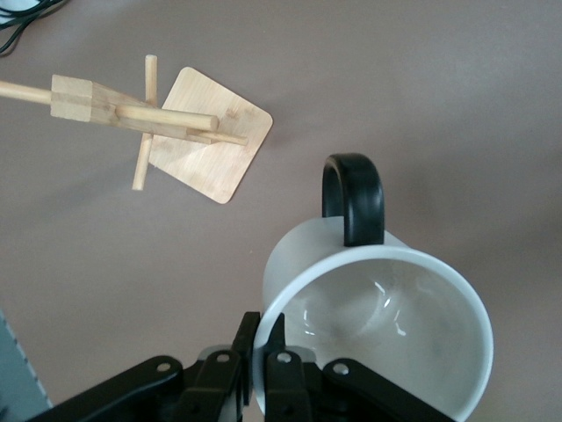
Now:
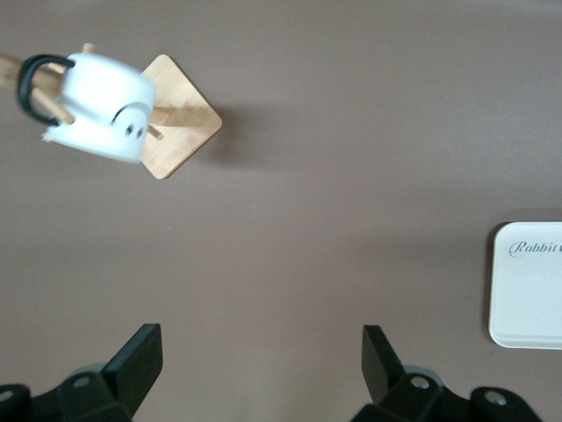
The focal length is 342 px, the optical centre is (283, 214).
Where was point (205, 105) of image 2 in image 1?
[249, 106]
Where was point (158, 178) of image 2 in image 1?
[223, 202]
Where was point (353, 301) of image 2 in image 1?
[471, 255]
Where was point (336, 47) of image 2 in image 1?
out of view
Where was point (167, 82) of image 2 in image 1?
[199, 96]
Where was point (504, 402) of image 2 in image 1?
on the gripper
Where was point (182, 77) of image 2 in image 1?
[214, 85]
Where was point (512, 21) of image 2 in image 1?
out of view
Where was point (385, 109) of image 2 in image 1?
[441, 43]
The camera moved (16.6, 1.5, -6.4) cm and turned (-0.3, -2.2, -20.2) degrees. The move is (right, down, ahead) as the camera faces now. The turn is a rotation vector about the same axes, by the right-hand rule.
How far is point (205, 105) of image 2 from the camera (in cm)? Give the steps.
In image 1: (249, 106)
Lens distortion: small
Without the rotation = (249, 106) rotated by (0.3, 2.2, 20.2) degrees = (302, 101)
Parallax in x = 302 - 205 = 97 px
Pixels from centre = 302 - 283 = 19 px
Depth = (focal length × move right - pixels from centre × move ahead) / parallax = (342 × 16.6 - 19 × (-6.4)) / 97 = (5677.2 - (-121.6)) / 97 = 5798.8 / 97 = 59.8 cm
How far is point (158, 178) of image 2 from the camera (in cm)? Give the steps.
In image 1: (223, 202)
Lens distortion: small
Without the rotation = (223, 202) rotated by (0.3, 2.2, 20.2) degrees = (244, 183)
Parallax in x = 244 - 158 = 86 px
Pixels from centre = 244 - 283 = -39 px
Depth = (focal length × move right - pixels from centre × move ahead) / parallax = (342 × 16.6 - (-39) × (-6.4)) / 86 = (5677.2 - 249.6) / 86 = 5427.6 / 86 = 63.1 cm
